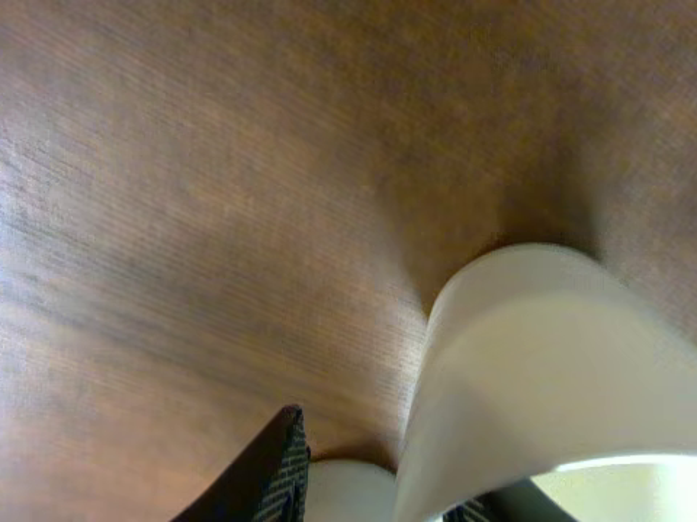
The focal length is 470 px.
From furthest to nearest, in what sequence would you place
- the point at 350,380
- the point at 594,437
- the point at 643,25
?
the point at 350,380, the point at 643,25, the point at 594,437

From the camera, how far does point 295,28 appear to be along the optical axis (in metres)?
0.11

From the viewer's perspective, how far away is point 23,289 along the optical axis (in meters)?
0.15

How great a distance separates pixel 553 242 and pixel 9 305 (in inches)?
6.61

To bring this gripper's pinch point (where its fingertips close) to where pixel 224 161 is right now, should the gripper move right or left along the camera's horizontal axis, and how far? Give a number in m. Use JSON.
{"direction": "left", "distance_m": 0.037}

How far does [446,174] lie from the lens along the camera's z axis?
0.404ft

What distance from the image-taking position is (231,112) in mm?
118

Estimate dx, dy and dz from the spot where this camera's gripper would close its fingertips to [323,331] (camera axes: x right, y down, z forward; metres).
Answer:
(-0.013, -0.011, 0.058)

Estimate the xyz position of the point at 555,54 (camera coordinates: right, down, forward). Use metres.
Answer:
(0.048, -0.048, 0.106)

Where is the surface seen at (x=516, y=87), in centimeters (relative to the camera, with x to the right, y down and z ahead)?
(4.0, -4.2, 11.1)

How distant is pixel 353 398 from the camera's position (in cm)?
16.9

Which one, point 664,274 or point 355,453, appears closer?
point 664,274

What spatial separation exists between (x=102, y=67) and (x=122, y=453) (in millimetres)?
148

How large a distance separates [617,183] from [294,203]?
87 millimetres

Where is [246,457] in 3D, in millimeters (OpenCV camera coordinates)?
(-15, 30, 72)

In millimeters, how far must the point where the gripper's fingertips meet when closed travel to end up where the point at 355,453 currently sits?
100

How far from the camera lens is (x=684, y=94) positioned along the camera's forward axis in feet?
0.36

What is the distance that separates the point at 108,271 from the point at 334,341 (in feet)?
0.24

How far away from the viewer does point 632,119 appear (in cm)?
11.3

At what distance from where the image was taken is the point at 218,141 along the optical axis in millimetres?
122

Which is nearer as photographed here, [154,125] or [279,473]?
[279,473]

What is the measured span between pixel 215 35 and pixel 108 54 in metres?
0.03

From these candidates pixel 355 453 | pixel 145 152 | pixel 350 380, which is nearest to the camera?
pixel 145 152

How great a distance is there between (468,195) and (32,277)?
13.1 centimetres

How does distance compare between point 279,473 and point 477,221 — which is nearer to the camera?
point 279,473

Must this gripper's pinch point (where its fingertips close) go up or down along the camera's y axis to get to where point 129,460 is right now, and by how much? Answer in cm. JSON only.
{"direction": "down", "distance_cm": 4.7}

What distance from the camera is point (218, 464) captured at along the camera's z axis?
0.19 meters
